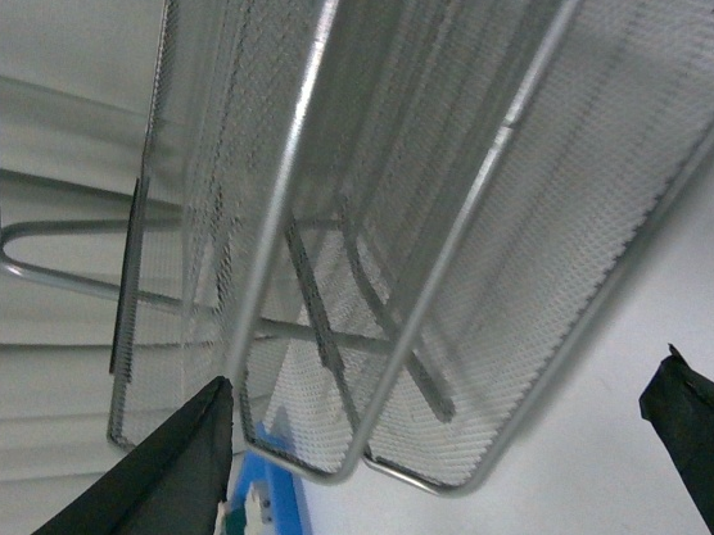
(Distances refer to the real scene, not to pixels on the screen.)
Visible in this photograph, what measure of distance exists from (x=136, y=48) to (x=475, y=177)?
36.6 cm

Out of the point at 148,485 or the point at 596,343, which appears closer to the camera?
the point at 148,485

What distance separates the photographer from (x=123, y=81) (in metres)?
0.42

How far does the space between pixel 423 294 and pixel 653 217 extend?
0.10 meters

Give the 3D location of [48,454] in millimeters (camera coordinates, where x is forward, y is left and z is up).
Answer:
(608, 359, -219)

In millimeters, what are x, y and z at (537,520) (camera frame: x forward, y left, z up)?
(243, -87, -123)

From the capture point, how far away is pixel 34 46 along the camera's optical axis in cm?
38.4

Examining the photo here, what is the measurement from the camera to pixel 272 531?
1.756 ft

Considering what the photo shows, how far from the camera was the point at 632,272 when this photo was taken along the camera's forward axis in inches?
8.05

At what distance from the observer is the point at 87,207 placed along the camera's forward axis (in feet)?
1.46

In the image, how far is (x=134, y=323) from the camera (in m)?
0.28

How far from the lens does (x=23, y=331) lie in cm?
48.8

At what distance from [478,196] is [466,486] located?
0.472ft

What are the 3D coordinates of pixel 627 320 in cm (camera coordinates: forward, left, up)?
(20.6, -11.2, -2.2)

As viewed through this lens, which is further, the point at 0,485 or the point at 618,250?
the point at 0,485

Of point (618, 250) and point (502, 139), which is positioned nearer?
point (502, 139)

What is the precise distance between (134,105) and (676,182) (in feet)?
1.34

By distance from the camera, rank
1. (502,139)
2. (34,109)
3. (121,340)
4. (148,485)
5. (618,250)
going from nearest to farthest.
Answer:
(148,485)
(502,139)
(618,250)
(121,340)
(34,109)

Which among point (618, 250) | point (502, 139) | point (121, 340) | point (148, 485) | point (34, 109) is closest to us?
point (148, 485)

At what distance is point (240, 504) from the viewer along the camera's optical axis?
657 mm

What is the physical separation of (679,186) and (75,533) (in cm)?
20.7

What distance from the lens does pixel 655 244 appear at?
0.20 metres
